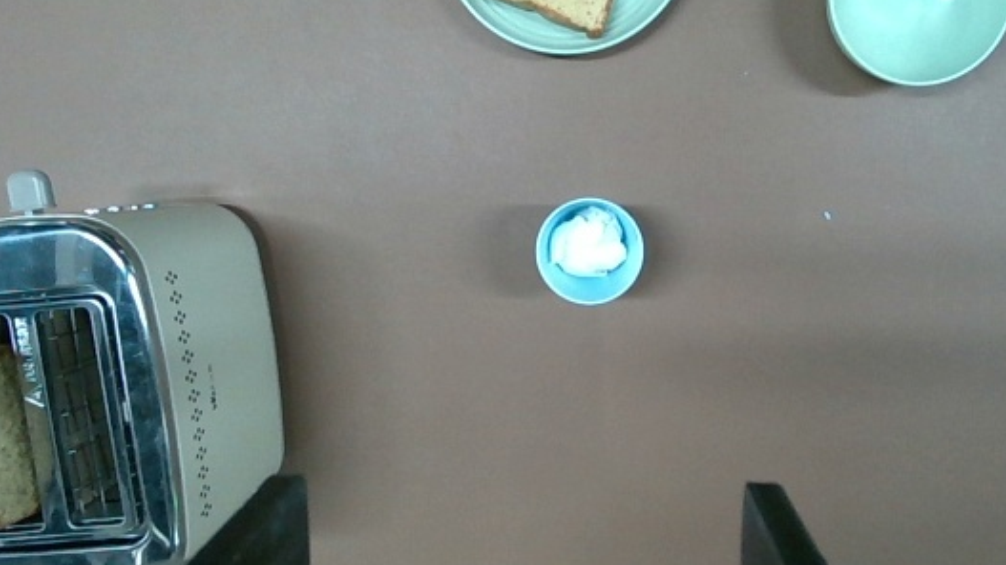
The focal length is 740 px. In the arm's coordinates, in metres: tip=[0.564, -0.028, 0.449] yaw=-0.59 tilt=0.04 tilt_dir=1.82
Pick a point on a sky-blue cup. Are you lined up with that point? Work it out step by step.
Sky-blue cup: pixel (586, 291)
Going straight down, the gripper lands at: (576, 289)
Gap right in the picture ~ 0.008 m
Gap up in the picture ~ -0.002 m
Picture right, in the arm's axes = (cos(yaw), sin(yaw)) = (cos(-0.59), sin(-0.59)) = (0.831, -0.556)
Picture up, in the arm's axes = (-sin(yaw), cos(yaw)) = (0.556, 0.831)
Move = gap right * picture right + gap up * picture up = 0.008 * (0.831, -0.556) + (-0.002) * (0.556, 0.831) = (0.006, -0.006) m
Target = tip + move = (0.564, -0.028) + (0.006, -0.006) = (0.570, -0.034) m
Distance to move = sqrt(0.006**2 + (-0.006)**2) = 0.008 m
Lined up (within 0.02 m)? 0.008 < 0.02, so yes
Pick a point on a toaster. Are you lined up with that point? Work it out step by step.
Toaster: pixel (132, 310)
Going straight down, the gripper lands at: (576, 289)
Gap right in the picture ~ -0.269 m
Gap up in the picture ~ 0.008 m (measured in the arm's xy plane; from this camera angle, the point appears below the landing spot)
Picture right, in the arm's axes = (cos(yaw), sin(yaw)) = (cos(-0.59), sin(-0.59)) = (0.831, -0.556)
Picture up, in the arm's axes = (-sin(yaw), cos(yaw)) = (0.556, 0.831)
Move = gap right * picture right + gap up * picture up = -0.269 * (0.831, -0.556) + 0.008 * (0.556, 0.831) = (-0.219, 0.156) m
Target = tip + move = (0.564, -0.028) + (-0.219, 0.156) = (0.345, 0.128) m
Distance to move = sqrt((-0.219)**2 + 0.156**2) = 0.269 m
Lined up (within 0.02 m)? 0.269 >= 0.02, so no
